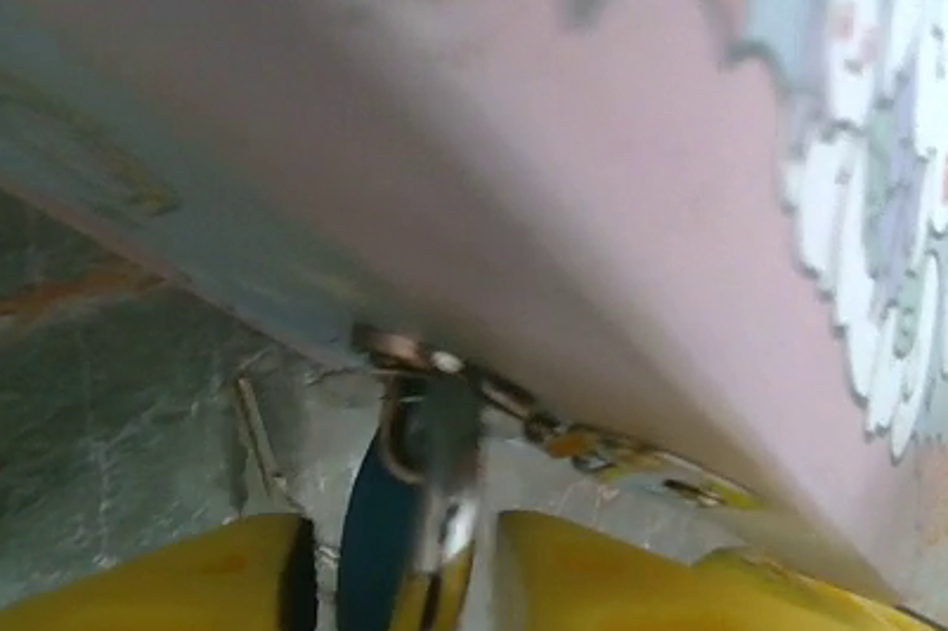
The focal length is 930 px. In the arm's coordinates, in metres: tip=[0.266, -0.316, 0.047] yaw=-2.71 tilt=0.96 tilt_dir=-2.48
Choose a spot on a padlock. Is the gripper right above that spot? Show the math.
Padlock: at (388, 573)
Where the gripper would land: (161, 453)
Error right in the image ≈ -0.010 m (as if seen from straight overhead; perspective puts the point's pixel right of the landing spot)
Error up in the image ≈ 0.008 m (as if seen from straight overhead; perspective puts the point's pixel below the landing spot)
Image right, in the arm's axes = (cos(yaw), sin(yaw)) = (cos(-2.71), sin(-2.71)) = (-0.908, -0.418)
Image up, in the arm's axes = (-sin(yaw), cos(yaw)) = (0.418, -0.908)
Move = error right × image right + error up × image up = -0.010 × (-0.908, -0.418) + 0.008 × (0.418, -0.908) = (0.012, -0.003) m
Goal = tip + move = (0.266, -0.316) + (0.012, -0.003) = (0.278, -0.319) m
Distance to move = √(0.012² + (-0.003)²) = 0.012 m
Lined up (within 0.02 m)? 0.012 < 0.02, so yes
